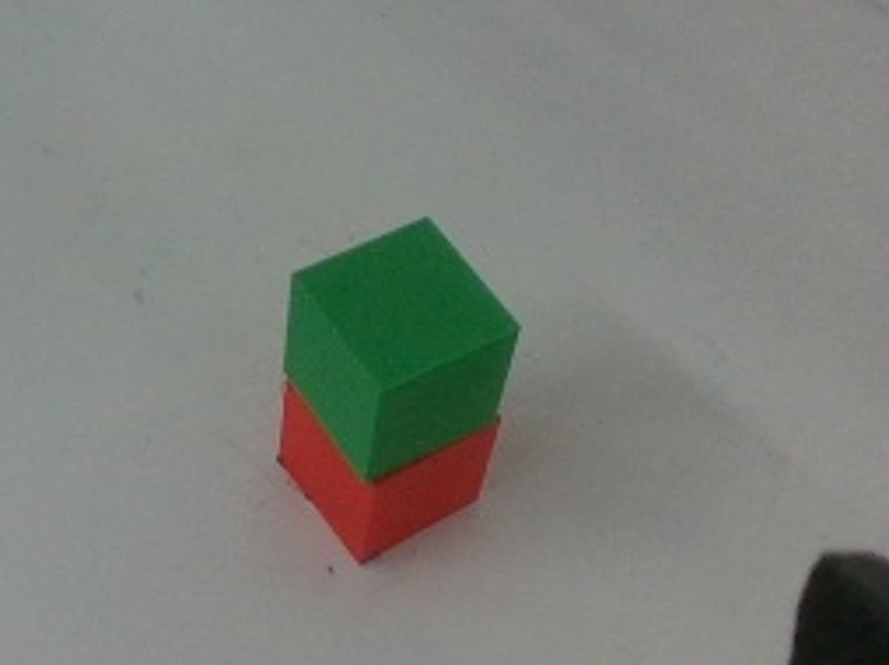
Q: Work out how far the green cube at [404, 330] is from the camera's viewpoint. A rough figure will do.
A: About 18in.
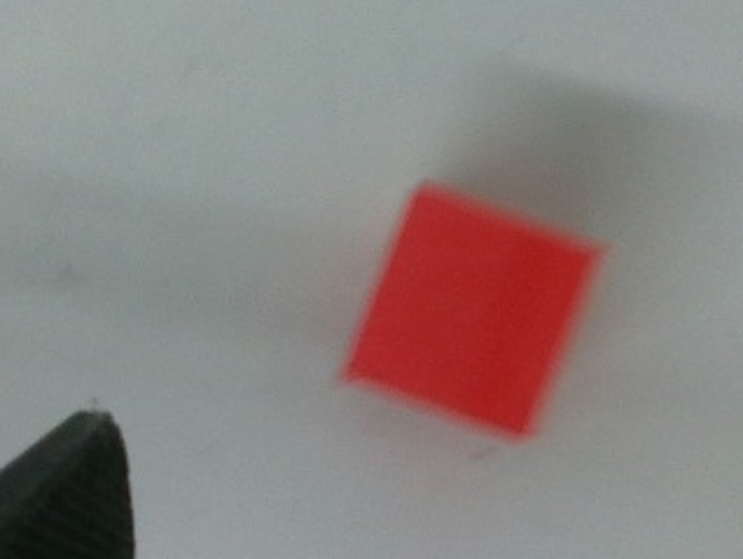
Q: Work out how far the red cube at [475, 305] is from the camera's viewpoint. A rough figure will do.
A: About 9in.
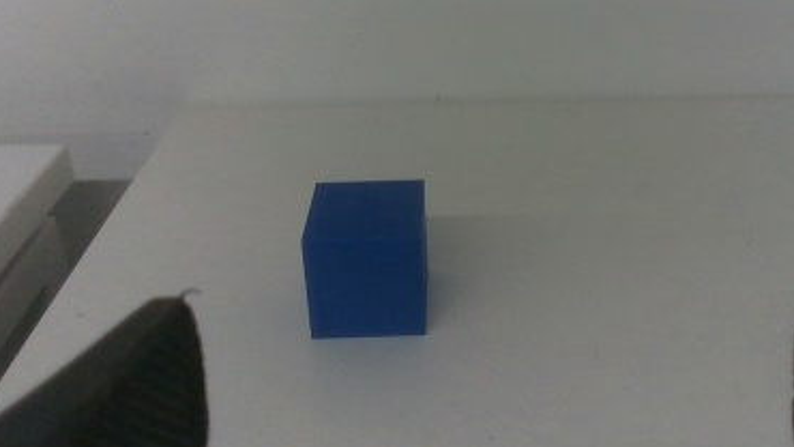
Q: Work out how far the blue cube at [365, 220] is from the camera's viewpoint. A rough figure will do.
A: About 16in.
